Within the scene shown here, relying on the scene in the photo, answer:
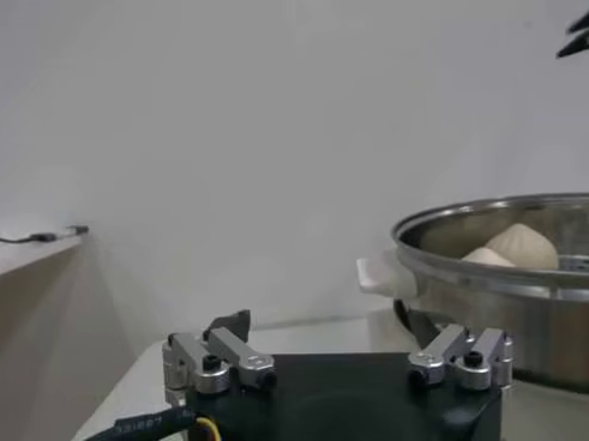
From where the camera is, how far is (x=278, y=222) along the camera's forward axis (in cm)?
66.7

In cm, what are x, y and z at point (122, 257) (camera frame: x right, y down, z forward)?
(-29.2, 6.3, 68.2)

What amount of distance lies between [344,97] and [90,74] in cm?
40.0

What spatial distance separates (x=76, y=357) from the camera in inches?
28.32

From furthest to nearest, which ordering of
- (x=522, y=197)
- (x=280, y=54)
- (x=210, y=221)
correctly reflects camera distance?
(x=210, y=221), (x=280, y=54), (x=522, y=197)

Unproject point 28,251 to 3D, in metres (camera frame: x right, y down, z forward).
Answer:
(-0.373, 0.043, 0.563)

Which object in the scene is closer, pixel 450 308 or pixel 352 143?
pixel 450 308

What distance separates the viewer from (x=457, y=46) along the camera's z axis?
608 millimetres

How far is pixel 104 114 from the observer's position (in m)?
0.64

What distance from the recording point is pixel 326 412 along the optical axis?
13.2 centimetres

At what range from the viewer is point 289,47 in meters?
0.61

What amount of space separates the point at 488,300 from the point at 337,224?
1.405 ft

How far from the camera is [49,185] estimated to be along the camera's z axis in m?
0.66

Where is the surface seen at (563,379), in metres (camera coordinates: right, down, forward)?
(0.158, 0.093, 0.222)

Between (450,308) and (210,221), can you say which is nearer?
(450,308)

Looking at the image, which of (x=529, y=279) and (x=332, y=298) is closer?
(x=529, y=279)

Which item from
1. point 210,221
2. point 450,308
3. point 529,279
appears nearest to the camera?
point 529,279

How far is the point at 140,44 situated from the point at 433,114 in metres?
0.47

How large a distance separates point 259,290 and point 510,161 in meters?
0.48

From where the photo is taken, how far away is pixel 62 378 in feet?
2.39

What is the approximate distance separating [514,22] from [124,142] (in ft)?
2.12

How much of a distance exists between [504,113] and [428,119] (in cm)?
12.4

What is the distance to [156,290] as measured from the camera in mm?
693
